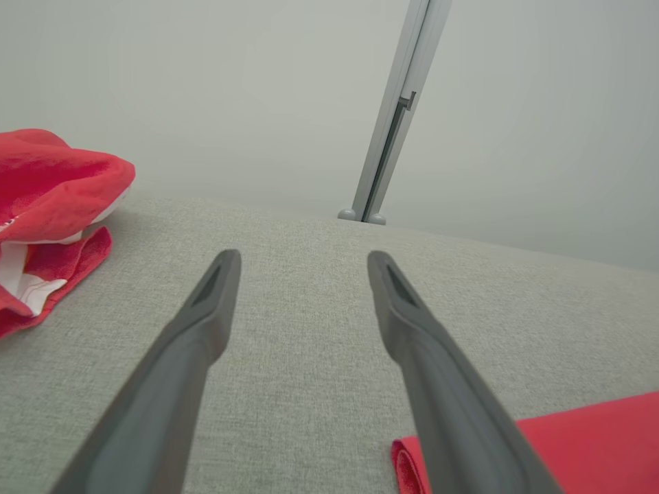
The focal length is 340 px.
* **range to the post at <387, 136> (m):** 0.696
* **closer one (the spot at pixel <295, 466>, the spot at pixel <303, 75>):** spot at pixel <295, 466>
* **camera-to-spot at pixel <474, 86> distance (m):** 0.637
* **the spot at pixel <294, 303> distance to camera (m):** 0.275
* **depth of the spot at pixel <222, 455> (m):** 0.174
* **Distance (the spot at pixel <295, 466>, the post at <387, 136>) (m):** 0.637
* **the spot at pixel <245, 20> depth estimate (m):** 0.558
